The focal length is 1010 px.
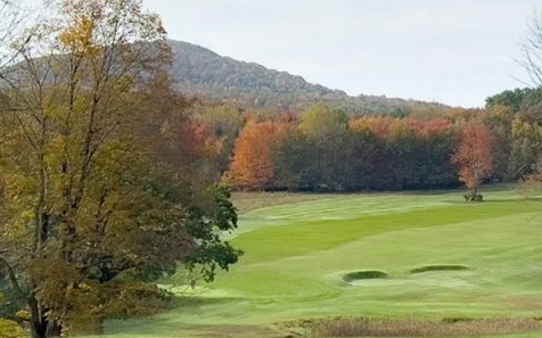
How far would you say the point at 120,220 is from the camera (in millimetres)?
35927

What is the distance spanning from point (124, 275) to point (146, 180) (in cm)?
381

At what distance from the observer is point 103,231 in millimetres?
36177

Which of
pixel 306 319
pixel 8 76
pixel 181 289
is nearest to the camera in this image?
pixel 8 76

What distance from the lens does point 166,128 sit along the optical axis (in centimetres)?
3785

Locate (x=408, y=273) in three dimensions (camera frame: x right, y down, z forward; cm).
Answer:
(770, 589, 5644)

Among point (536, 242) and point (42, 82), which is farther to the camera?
point (536, 242)

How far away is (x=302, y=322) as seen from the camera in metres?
40.3

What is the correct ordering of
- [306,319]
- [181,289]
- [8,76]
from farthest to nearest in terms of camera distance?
[181,289], [306,319], [8,76]

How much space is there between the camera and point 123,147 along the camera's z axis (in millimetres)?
36506

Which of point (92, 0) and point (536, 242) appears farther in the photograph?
point (536, 242)

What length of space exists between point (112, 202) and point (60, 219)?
1.93 metres

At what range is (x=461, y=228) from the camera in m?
72.1

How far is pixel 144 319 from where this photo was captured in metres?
48.3

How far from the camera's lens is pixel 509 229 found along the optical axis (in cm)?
6997

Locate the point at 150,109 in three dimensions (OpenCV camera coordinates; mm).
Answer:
(-4405, -2154, 37197)

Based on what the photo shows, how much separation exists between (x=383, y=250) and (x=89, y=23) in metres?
32.7

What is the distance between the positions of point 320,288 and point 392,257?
9.86 meters

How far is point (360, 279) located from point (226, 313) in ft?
37.4

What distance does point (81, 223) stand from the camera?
117 ft

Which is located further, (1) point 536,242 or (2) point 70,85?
(1) point 536,242

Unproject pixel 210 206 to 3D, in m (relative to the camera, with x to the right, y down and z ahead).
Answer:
(-2.46, 1.53, 40.72)

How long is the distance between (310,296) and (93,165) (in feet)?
57.5
